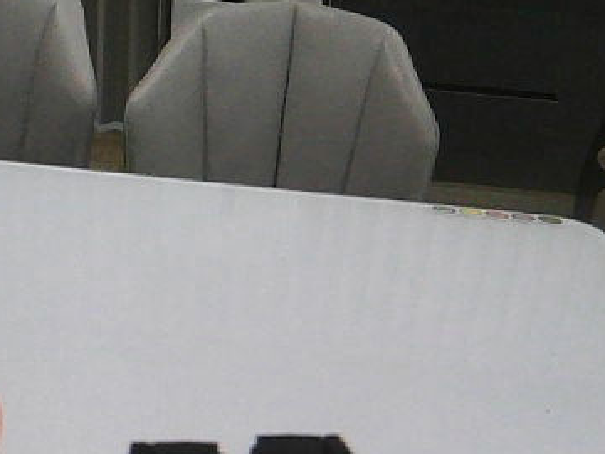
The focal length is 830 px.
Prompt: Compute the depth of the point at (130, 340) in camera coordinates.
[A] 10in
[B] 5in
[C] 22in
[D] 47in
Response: [C]

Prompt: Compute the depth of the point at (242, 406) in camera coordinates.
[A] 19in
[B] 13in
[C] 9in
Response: [A]

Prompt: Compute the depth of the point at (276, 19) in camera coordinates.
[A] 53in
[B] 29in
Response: [A]

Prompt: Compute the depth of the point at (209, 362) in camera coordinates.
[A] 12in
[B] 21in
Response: [B]

